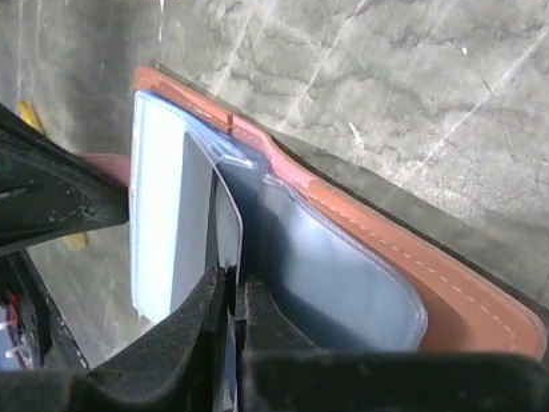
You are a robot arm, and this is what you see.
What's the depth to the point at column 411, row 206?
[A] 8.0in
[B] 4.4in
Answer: [B] 4.4in
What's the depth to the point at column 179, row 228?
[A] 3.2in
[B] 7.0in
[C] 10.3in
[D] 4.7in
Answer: [B] 7.0in
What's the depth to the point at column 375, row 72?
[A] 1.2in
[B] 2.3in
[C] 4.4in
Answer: [C] 4.4in
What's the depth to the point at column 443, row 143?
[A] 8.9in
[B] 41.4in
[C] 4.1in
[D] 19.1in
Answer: [C] 4.1in
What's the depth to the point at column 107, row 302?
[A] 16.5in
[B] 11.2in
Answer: [B] 11.2in
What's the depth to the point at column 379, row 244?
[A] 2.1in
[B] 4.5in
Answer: [B] 4.5in
